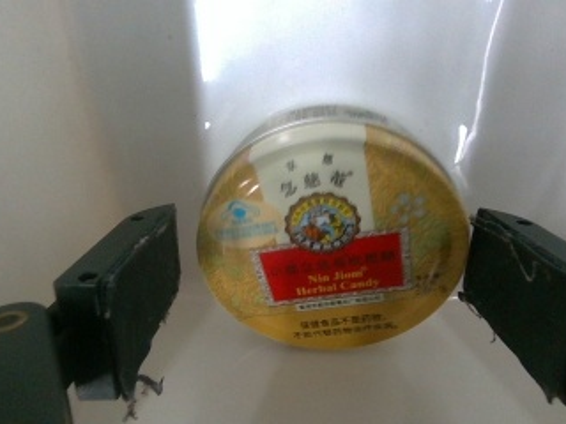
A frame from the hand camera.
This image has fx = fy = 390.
Query: What's the depth to the spot at 395,85 in centimeters? Number only.
Result: 10.5
Query: If I'm looking through this camera, how far away is the spot at 483,239 in centimeters? Number only.
Result: 8.7
Query: Is the spot at 558,64 or is the spot at 552,317 the farther one from the camera?
Result: spot at 558,64
Query: Judging from the image, how far is the spot at 395,85 from the spot at 418,94 in centimeters? Number only.
Result: 0.7
Query: Please report the distance between the lens and the spot at 98,391. In centimeters, please. Number only.
Result: 6.9
Query: The spot at 126,136 — depth in centimeters? Number only.
Result: 11.7
Query: What depth would a depth sensor at the camera report for the spot at 418,94 in centimeters? Number only.
Result: 10.6
